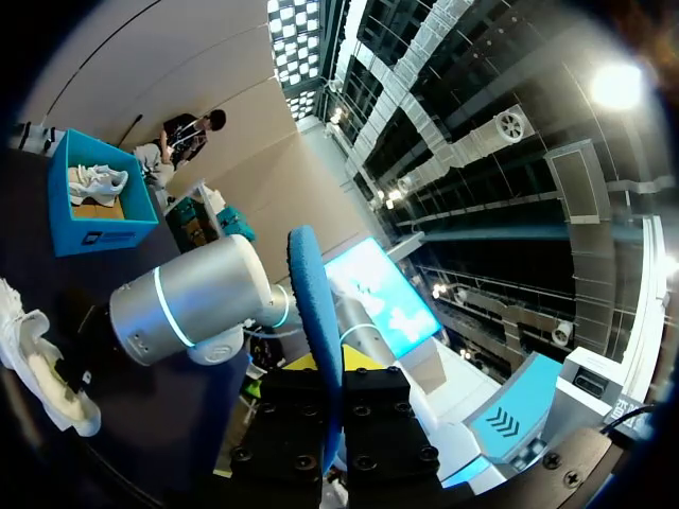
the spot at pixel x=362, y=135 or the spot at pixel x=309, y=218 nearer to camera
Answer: The spot at pixel x=309, y=218.
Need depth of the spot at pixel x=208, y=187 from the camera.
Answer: About 7.4 feet.
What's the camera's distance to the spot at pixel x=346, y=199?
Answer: About 7.6 feet.
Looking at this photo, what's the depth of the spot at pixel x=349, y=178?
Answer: About 24.0 feet.
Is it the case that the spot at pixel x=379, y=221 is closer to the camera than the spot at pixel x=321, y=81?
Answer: No.
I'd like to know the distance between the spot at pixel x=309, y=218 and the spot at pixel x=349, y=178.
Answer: About 18.3 feet.
